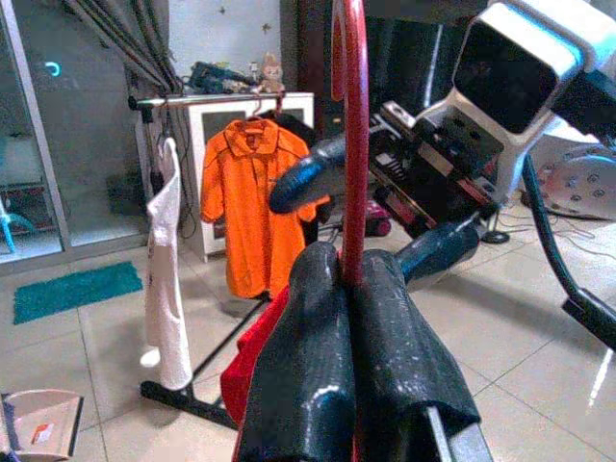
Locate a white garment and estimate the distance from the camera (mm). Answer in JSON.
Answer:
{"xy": [165, 270], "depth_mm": 957}

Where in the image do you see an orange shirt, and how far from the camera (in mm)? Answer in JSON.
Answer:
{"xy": [255, 192], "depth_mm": 1353}

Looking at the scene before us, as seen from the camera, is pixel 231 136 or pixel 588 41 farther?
pixel 231 136

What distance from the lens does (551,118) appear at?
0.538 feet

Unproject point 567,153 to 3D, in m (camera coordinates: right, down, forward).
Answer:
(0.162, -0.049, 0.243)

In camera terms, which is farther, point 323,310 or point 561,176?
point 561,176

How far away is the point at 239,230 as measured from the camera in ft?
4.44

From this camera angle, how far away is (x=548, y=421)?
1124 mm

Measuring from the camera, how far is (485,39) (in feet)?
0.47

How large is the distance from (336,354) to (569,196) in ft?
0.83

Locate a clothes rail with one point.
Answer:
(213,99)

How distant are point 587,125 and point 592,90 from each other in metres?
0.01

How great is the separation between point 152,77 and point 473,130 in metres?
1.85

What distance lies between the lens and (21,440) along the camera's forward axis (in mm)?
1020

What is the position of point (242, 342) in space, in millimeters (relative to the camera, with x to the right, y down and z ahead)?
(-30, 49, 171)

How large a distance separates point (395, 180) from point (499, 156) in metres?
0.05

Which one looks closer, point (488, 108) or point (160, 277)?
point (488, 108)

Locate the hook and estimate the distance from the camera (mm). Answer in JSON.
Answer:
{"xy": [355, 144], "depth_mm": 69}

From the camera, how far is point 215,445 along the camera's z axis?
3.391 feet

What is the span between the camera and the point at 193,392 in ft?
3.72

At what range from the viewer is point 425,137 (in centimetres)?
19.1
